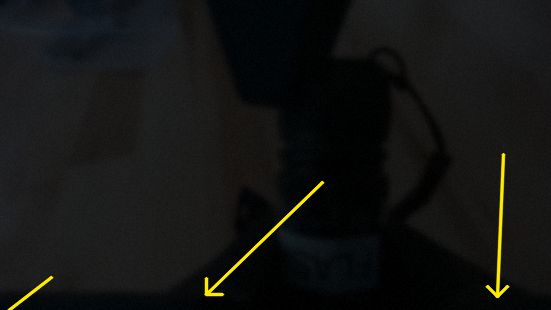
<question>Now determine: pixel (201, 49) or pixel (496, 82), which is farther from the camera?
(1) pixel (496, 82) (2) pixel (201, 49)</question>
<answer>2</answer>
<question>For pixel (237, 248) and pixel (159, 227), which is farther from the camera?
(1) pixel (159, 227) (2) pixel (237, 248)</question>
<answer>1</answer>
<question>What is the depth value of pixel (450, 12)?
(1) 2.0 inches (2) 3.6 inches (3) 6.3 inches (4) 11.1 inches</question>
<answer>4</answer>
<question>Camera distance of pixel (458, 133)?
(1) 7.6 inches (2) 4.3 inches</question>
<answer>1</answer>
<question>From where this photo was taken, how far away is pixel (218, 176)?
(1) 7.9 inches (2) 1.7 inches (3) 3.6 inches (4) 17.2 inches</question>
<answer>1</answer>
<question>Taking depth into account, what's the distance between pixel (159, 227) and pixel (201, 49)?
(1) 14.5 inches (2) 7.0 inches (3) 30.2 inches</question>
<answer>2</answer>
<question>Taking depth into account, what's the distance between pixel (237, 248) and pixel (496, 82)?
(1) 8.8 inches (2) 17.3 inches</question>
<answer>1</answer>
